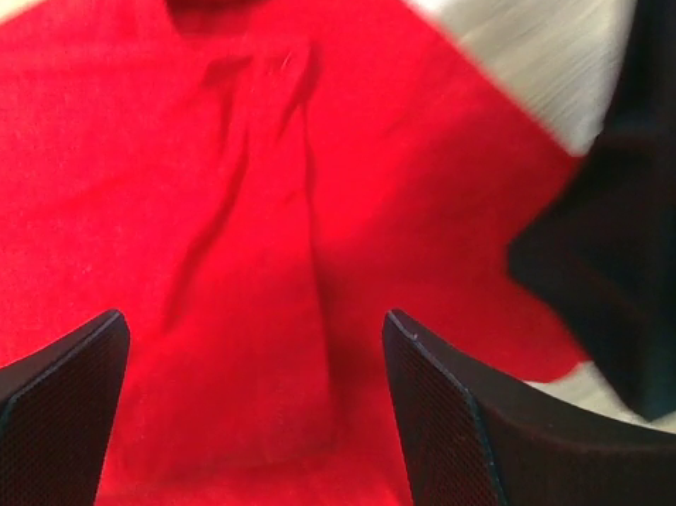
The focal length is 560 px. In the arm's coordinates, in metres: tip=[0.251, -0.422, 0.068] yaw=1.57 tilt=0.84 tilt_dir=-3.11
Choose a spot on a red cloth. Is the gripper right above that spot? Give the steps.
Red cloth: pixel (219, 142)
Spot straight below the gripper: (264, 292)
Gap right in the image ≈ -0.015 m
Gap up in the image ≈ 0.053 m
Image right, in the arm's axes = (cos(yaw), sin(yaw)) = (cos(1.57), sin(1.57)) = (0.001, 1.000)
Image up, in the arm's axes = (-sin(yaw), cos(yaw)) = (-1.000, 0.001)
Move = gap right * image right + gap up * image up = -0.015 * (0.001, 1.000) + 0.053 * (-1.000, 0.001) = (-0.053, -0.015) m
Goal = tip + move = (0.251, -0.422) + (-0.053, -0.015) = (0.198, -0.437) m
Length of the move = sqrt((-0.053)^2 + (-0.015)^2) = 0.055 m
Lined up (within 0.02 m)? 0.055 >= 0.02, so no
